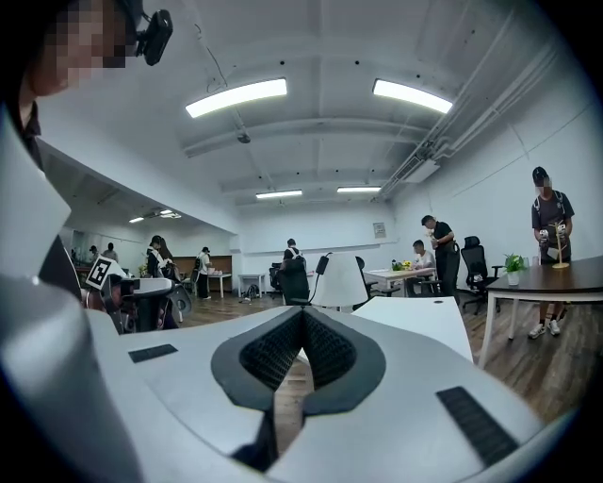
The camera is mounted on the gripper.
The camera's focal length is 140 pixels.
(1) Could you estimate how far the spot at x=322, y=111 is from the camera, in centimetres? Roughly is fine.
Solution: 199 centimetres
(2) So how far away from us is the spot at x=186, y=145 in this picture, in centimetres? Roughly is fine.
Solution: 222 centimetres
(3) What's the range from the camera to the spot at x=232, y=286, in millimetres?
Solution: 4685 millimetres
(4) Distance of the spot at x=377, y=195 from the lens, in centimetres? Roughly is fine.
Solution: 425 centimetres
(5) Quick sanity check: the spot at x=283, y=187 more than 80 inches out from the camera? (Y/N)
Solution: Y
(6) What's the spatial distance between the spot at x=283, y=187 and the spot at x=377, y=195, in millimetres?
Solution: 2986 millimetres
